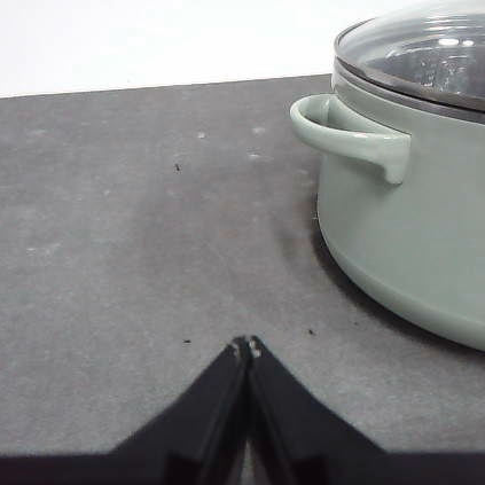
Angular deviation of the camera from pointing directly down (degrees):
58°
